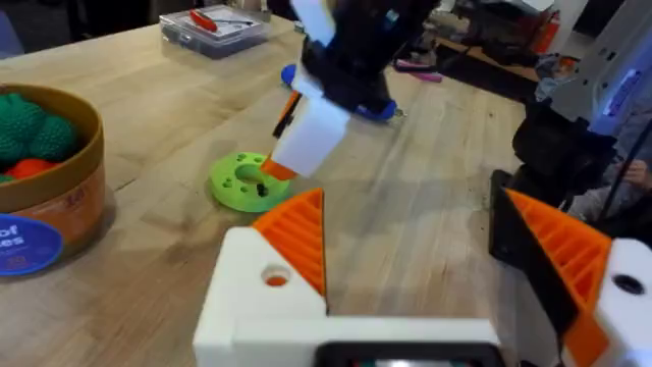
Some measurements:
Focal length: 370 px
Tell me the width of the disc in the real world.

Maybe 8.7 cm.

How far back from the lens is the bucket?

25.2 cm or so.

